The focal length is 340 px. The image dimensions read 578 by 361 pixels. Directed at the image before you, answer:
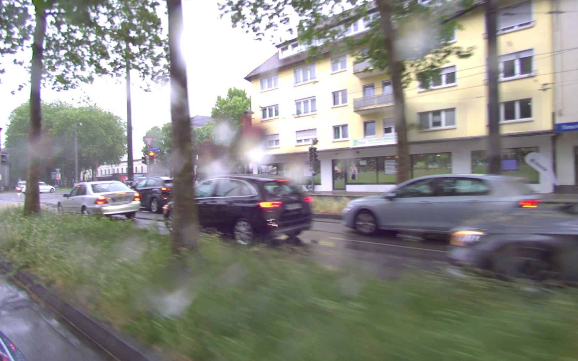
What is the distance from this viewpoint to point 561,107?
19.2m

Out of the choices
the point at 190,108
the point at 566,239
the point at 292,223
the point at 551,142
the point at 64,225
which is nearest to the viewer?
the point at 566,239

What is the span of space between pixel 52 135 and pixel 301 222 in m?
87.6

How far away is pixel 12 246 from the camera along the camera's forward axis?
242 inches

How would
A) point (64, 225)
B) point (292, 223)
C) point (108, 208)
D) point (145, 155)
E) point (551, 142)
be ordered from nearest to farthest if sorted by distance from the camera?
1. point (292, 223)
2. point (64, 225)
3. point (108, 208)
4. point (551, 142)
5. point (145, 155)

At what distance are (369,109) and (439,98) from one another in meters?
4.99

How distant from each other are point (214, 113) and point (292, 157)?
17766 millimetres

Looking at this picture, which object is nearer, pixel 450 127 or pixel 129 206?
pixel 129 206

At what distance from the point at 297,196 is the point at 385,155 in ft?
64.3

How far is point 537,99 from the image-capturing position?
782 inches

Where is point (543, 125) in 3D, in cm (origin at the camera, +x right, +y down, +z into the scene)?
(1423, -297, 1971)

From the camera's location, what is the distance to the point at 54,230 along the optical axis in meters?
7.06

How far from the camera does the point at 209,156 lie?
76.2 meters

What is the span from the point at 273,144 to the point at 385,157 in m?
11.2

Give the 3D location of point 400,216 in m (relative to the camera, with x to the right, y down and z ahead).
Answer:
(2.47, 0.78, 7.73)

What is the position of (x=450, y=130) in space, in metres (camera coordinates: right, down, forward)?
(10.49, -3.18, 22.65)

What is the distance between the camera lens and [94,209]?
10.9 m

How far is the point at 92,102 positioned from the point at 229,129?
30.6 m

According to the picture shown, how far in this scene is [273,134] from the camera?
106ft

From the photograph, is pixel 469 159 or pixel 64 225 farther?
pixel 469 159

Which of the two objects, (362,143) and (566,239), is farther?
(362,143)

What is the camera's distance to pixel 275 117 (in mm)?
32675

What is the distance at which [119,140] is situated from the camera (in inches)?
2969
